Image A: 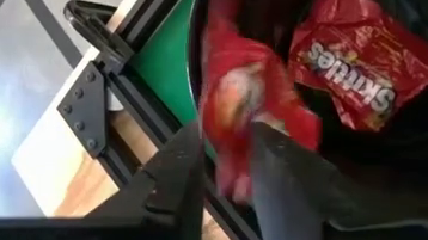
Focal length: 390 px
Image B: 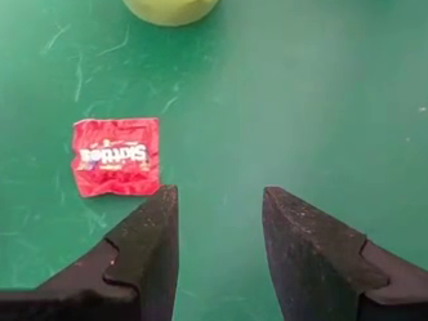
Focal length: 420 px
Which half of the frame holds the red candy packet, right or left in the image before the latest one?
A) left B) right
B)
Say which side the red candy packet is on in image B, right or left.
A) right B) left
B)
